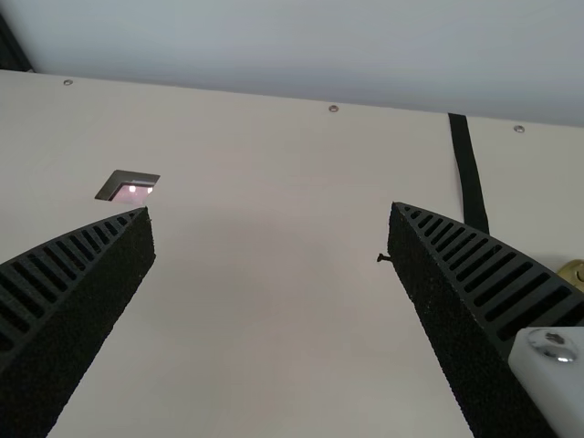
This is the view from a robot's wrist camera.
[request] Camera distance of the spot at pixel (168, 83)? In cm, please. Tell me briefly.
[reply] Close to 62.4 centimeters.
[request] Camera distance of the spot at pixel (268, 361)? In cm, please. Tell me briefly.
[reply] Close to 30.0 centimeters.
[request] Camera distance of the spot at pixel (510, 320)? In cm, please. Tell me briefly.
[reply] Close to 7.0 centimeters.
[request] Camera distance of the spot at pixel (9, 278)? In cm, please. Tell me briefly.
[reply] Close to 7.9 centimeters.
